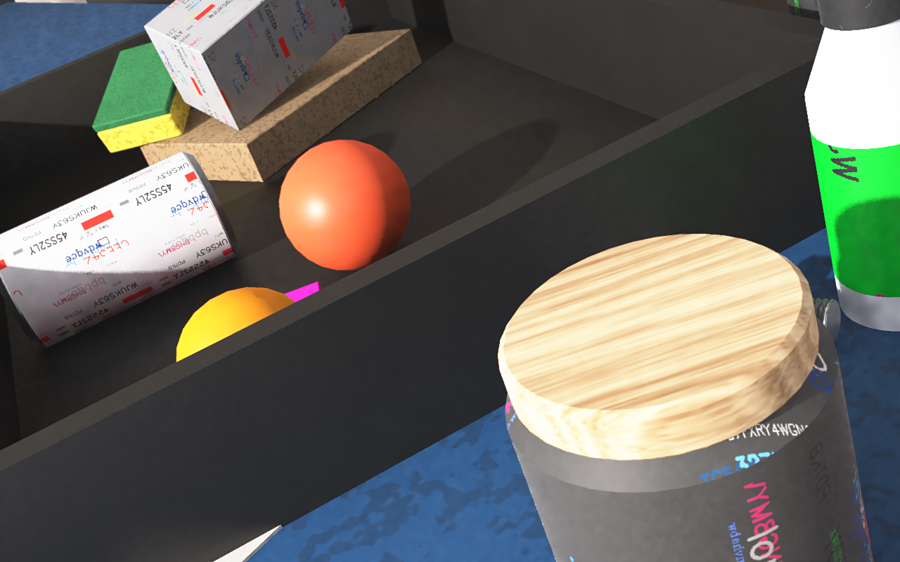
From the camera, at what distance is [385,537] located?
1.254 ft

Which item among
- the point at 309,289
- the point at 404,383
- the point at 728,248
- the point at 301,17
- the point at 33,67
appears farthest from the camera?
the point at 33,67

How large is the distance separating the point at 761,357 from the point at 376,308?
176 millimetres

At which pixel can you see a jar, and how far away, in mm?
(683, 409), 238 mm

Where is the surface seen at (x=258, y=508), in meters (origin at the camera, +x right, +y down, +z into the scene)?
(-0.071, 0.084, 0.398)

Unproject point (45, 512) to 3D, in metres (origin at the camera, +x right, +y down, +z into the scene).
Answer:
(-0.137, 0.078, 0.366)

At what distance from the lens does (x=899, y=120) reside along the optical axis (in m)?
0.347

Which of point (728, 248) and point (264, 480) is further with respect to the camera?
point (264, 480)

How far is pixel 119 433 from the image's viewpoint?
14.43 inches

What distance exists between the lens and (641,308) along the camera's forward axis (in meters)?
0.274

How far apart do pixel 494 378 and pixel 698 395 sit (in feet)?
0.612

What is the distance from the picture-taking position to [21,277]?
56.1 cm

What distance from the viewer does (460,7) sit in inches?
31.50

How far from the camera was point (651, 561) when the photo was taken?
25.9cm

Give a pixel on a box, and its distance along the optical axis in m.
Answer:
[243, 50], 0.701 m

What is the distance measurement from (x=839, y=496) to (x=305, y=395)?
0.194 metres

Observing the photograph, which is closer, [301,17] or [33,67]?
[301,17]

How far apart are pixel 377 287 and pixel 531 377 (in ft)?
0.436

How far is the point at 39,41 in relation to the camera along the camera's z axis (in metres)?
1.447
